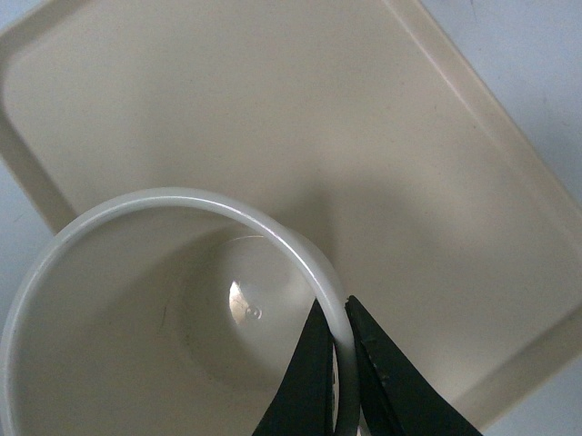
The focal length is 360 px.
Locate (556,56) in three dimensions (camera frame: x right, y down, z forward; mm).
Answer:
(146, -91, 198)

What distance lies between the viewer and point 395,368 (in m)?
0.071

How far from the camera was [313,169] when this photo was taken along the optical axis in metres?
0.191

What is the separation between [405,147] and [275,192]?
7.3 cm

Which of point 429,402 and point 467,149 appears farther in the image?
point 467,149

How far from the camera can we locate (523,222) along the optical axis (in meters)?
0.190

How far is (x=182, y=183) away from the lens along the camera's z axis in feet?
0.630

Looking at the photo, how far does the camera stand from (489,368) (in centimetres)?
18.6

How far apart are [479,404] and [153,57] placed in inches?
9.89

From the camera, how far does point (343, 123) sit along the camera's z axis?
0.193 meters

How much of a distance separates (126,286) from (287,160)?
10.1 cm

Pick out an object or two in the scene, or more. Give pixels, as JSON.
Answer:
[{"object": "mug", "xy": [155, 354]}]

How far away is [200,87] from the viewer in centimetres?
19.6

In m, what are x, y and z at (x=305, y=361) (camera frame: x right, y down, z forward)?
(0.003, 0.028, 0.073)

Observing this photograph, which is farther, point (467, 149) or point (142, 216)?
point (467, 149)

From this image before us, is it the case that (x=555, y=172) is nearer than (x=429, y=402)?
No

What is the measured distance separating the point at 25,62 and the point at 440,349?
0.271 meters

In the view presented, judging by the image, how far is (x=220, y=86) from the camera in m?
0.196
